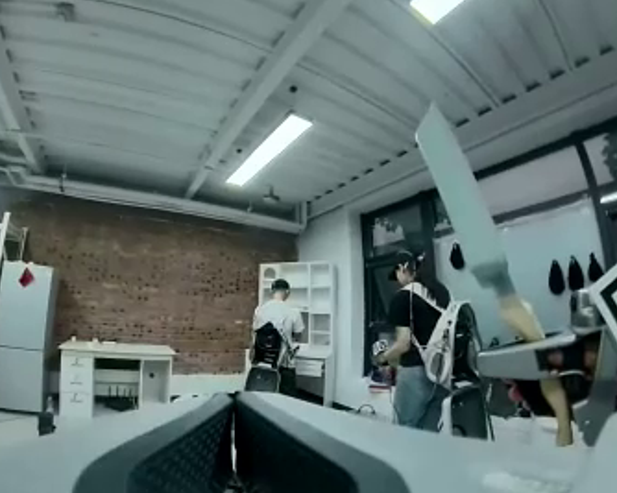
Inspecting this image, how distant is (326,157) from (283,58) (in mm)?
1647

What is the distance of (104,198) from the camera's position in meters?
2.77

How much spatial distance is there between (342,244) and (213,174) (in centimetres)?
195.5

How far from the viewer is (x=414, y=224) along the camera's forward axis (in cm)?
352.1

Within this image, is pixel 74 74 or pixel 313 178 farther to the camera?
pixel 313 178

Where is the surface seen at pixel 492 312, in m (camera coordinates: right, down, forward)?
(1.888, 0.643, 2.701)

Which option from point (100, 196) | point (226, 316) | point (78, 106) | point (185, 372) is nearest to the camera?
point (78, 106)

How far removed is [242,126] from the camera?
7.248 ft

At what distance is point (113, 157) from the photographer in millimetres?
2678

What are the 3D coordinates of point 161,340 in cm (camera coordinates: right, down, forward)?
(-184.8, 123.4, 314.2)

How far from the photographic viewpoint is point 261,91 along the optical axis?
6.060ft

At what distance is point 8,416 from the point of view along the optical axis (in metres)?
1.41

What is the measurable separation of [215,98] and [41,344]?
2.88 metres

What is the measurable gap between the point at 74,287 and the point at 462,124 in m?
4.62

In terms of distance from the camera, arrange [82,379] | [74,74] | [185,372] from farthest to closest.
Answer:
[185,372] > [82,379] > [74,74]

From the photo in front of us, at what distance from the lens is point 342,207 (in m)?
3.97

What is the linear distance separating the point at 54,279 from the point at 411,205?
168.28 inches

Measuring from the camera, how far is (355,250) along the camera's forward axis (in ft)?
12.61

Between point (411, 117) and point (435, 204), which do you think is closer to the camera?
point (411, 117)

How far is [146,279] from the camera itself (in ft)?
10.38

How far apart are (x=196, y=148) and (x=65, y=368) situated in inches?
107.81

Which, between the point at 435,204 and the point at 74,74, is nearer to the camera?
the point at 74,74

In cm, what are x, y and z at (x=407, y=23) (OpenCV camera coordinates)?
(71.2, -143.6, 158.6)
